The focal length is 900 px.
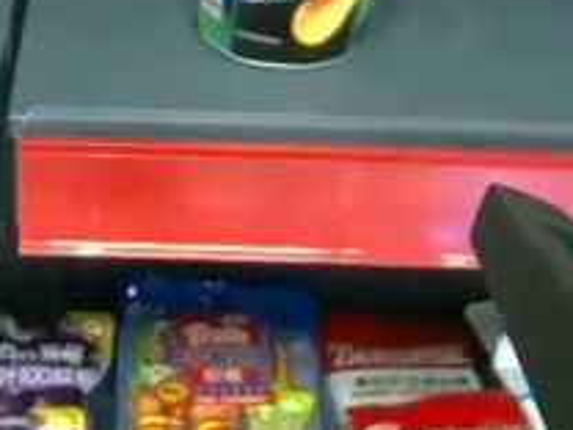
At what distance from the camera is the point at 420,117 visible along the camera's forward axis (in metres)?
0.33

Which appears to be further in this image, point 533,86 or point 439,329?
point 439,329

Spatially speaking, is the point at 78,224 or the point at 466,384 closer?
the point at 78,224

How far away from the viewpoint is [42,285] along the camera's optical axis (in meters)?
0.74

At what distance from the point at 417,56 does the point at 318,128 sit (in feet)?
0.20

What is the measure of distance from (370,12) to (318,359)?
418 millimetres

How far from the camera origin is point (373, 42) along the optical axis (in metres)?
0.36

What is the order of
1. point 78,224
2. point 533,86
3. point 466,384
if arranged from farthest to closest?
point 466,384, point 533,86, point 78,224

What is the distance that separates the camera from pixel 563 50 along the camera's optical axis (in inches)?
14.77

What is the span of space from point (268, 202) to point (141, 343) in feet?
1.34

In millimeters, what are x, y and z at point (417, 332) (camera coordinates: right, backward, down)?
(101, -777, 97)

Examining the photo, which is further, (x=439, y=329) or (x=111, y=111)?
(x=439, y=329)

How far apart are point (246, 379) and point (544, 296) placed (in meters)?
0.59

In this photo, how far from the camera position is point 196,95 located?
0.32m

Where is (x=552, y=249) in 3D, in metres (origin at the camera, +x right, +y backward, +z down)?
(0.031, -0.122, 0.005)

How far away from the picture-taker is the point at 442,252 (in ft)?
1.07

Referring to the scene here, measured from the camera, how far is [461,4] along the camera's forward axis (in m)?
0.39

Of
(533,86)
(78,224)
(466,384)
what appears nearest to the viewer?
(78,224)

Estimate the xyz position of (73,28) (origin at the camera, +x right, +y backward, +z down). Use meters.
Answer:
(-0.083, -0.348, -0.073)

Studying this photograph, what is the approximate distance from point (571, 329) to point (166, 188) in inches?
8.12

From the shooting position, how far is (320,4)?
33.0 centimetres

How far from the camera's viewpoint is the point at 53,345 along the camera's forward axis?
27.60 inches
